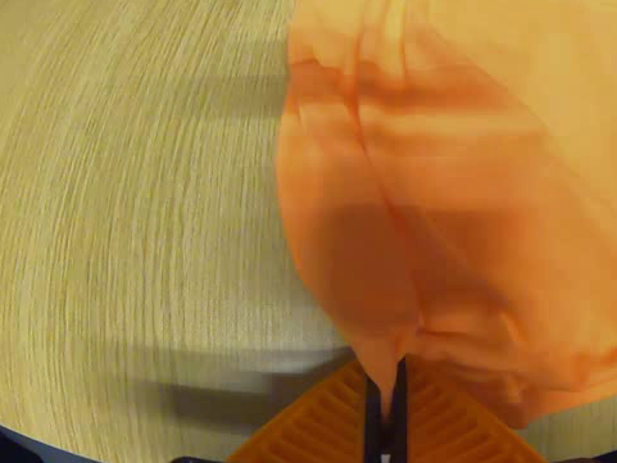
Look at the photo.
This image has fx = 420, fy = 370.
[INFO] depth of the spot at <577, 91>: 0.17 m
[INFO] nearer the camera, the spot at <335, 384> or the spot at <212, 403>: the spot at <335, 384>
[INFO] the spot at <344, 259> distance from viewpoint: 0.16 m
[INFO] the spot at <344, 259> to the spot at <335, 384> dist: 0.06 m
